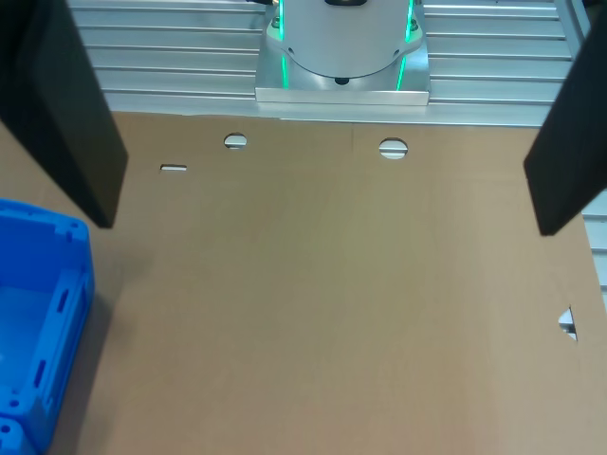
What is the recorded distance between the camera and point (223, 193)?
1.967 ft

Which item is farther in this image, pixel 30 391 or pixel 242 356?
pixel 242 356

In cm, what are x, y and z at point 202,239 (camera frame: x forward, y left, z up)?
(56.6, 10.0, -1.3)

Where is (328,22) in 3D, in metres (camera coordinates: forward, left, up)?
(0.630, -0.024, 0.219)

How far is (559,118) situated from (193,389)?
0.424m

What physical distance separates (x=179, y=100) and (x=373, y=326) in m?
0.357

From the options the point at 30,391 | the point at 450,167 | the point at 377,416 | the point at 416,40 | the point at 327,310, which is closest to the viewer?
the point at 30,391

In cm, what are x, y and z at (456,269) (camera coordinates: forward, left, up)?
(54.1, -13.9, -4.0)

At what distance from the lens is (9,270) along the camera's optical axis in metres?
0.496

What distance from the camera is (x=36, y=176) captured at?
0.614 meters

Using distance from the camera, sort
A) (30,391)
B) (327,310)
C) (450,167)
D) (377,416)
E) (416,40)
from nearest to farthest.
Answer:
(30,391) → (377,416) → (327,310) → (450,167) → (416,40)

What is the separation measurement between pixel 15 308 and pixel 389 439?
0.332 m

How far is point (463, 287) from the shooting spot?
20.88 inches

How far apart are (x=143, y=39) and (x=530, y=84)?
0.479m

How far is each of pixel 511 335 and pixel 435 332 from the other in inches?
2.51

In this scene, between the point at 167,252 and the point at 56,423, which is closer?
the point at 56,423

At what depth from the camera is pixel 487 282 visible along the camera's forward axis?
53.3 cm

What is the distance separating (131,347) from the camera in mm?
502

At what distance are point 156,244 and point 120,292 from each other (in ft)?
0.191

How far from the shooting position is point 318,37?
2.121 feet

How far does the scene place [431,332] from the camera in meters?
0.505

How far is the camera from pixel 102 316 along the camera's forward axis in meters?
0.520

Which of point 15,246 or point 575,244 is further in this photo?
point 575,244
